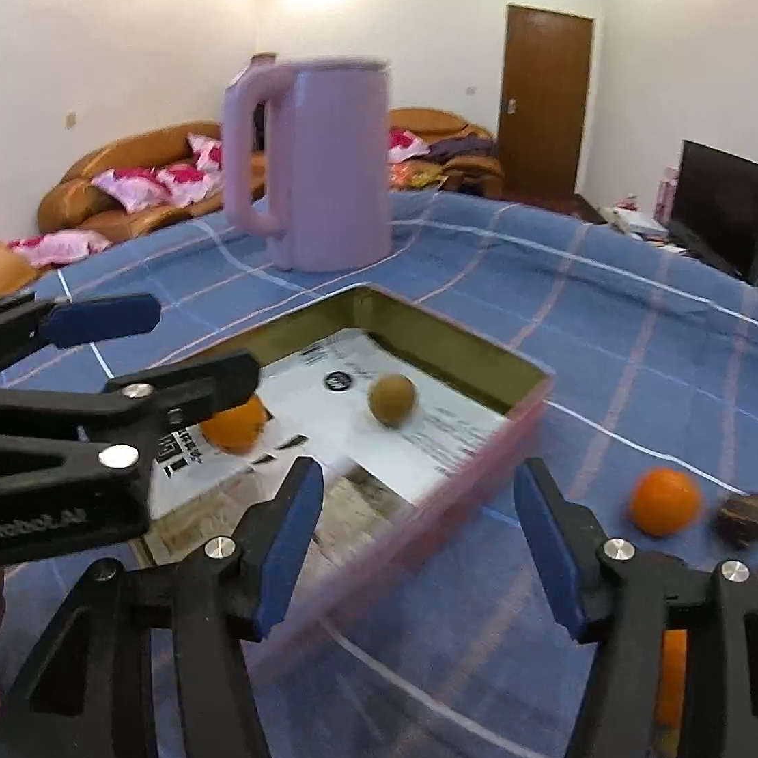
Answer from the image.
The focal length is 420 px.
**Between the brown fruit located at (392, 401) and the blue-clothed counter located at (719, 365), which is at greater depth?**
blue-clothed counter

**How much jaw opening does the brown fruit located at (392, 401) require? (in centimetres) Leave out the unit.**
2.9

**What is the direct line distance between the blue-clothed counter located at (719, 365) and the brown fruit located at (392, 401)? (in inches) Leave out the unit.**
10.6

